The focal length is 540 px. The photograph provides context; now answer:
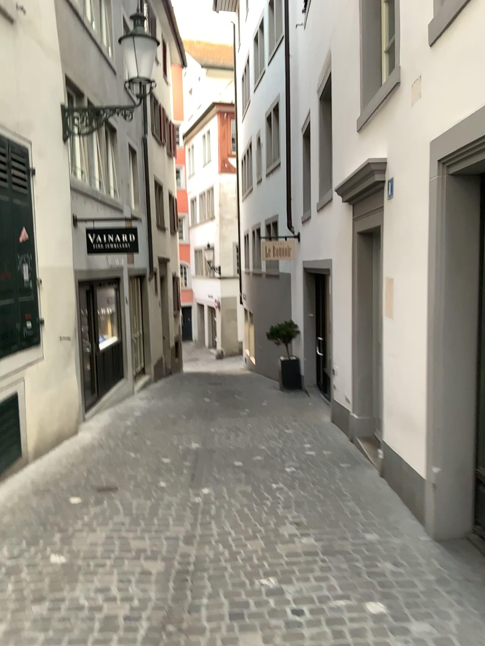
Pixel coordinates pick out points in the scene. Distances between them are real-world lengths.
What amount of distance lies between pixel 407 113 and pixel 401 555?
287 centimetres

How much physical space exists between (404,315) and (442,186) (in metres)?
1.17

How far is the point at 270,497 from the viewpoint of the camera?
14.3ft

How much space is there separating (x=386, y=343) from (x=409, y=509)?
135 centimetres

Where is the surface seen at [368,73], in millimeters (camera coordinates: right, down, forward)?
(1093, -2165, 4715)

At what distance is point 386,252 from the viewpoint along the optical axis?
446 cm

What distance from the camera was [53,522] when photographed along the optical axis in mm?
3838

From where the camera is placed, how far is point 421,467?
11.8ft

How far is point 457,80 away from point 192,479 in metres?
3.72

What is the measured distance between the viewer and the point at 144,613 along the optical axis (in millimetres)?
2658

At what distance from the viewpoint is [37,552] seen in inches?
132

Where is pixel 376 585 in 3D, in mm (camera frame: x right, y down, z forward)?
(702, 1397, 2854)

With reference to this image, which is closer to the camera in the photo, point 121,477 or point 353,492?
point 353,492

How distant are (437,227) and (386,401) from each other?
6.06ft

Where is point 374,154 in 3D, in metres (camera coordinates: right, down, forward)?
(1.11, -1.43, 4.62)

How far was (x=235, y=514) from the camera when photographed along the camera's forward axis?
157 inches

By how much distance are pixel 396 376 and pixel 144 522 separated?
2.22 meters

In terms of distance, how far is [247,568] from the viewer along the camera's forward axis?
123 inches

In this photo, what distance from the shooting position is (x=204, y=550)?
11.1ft
